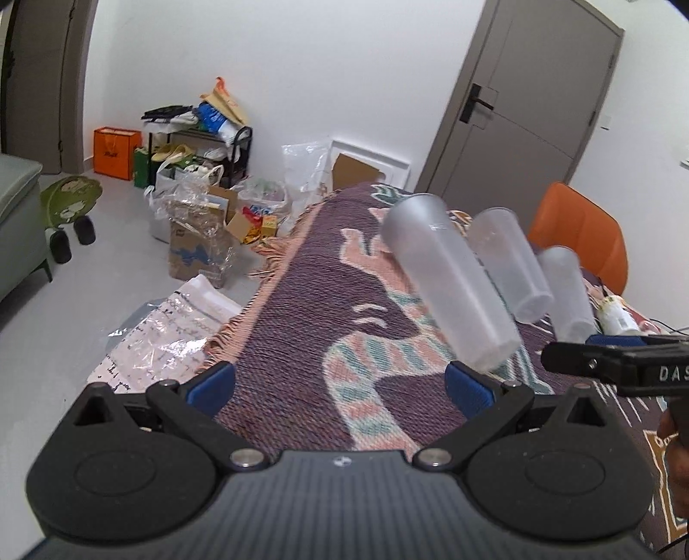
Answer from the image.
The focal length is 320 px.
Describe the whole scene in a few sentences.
A black gripper with blue pads is in front of a table covered with a patterned, fringed cloth, and three frosted cups are on the cloth. Behind the table are an orange chair and a grey door in a white wall. Bags, boxes and other clutter are gathered on the floor by the wall.

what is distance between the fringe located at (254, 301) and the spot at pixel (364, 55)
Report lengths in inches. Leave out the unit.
62.9

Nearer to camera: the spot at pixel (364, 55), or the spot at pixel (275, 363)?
spot at pixel (275, 363)

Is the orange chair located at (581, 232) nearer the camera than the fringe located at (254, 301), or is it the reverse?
fringe

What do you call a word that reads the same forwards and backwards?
It is called a palindrome.

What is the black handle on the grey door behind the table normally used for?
It is used to open and close the door.

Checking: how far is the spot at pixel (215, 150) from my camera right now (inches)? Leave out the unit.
59.6

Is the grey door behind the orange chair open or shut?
The door is shut.

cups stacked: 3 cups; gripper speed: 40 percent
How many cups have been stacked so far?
3 cups have been stacked so far.

